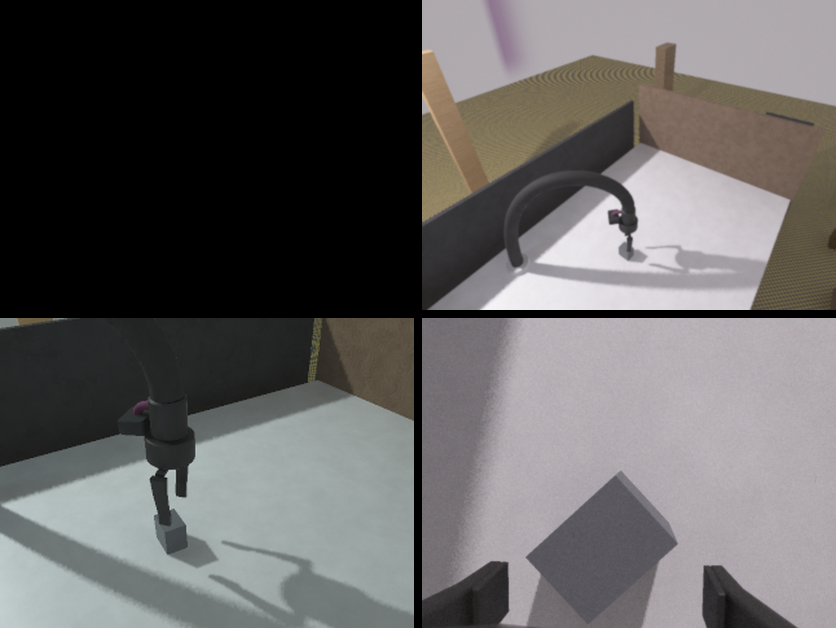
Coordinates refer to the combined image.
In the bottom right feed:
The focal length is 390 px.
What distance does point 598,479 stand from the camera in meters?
0.211

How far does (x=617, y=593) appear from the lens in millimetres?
162

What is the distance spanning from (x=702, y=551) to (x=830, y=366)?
118 millimetres

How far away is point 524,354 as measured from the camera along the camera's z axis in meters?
0.209

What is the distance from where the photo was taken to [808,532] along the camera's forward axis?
209mm

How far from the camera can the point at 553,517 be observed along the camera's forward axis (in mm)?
212

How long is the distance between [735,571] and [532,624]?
0.114 metres

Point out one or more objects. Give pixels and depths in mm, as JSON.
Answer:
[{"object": "block", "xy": [604, 547], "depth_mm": 161}]

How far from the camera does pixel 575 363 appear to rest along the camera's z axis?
208 millimetres

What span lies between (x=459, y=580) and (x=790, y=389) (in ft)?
0.676

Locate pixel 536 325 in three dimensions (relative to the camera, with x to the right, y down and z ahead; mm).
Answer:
(-49, -78, 208)

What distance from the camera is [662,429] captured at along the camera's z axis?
0.209 metres

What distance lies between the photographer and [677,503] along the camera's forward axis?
210 mm

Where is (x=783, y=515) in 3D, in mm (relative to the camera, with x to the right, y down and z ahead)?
(83, 23, 209)

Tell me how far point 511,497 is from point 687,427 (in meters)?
0.102
